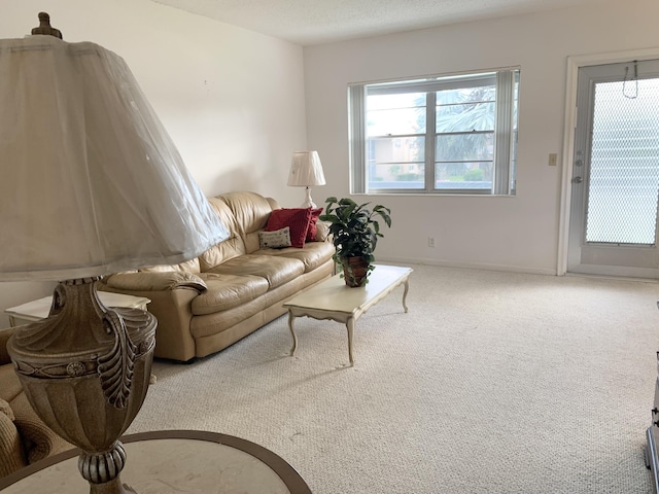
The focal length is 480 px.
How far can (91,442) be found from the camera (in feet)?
2.73

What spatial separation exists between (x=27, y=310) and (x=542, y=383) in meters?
2.92

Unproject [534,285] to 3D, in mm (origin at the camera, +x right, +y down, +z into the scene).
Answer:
(1955, 367, 4531)

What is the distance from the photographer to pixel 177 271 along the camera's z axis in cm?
341

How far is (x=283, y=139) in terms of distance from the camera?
558cm

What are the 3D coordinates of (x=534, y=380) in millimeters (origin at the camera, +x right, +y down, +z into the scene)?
(1175, 763, 2725)

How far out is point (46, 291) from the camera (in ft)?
10.5

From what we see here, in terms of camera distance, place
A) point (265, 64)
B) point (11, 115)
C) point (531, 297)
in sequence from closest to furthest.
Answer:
point (11, 115), point (531, 297), point (265, 64)

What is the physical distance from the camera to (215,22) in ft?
14.6

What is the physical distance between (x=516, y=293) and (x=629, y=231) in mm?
1290

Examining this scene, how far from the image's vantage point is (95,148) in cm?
69

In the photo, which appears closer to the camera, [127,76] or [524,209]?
[127,76]

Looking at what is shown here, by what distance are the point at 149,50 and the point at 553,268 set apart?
4.27m

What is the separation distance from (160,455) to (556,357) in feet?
8.57

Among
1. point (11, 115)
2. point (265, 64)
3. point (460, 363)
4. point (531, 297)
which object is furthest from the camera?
point (265, 64)

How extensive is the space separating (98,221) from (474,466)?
74.4 inches

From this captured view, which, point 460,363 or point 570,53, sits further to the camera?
point 570,53

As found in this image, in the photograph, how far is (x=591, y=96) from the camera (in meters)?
4.48

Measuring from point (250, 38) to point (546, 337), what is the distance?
396 cm

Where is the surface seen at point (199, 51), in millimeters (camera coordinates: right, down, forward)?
(-1176, -1762, 4301)

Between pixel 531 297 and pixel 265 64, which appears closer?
pixel 531 297

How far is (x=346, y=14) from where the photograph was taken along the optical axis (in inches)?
175

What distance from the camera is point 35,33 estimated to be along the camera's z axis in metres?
0.74
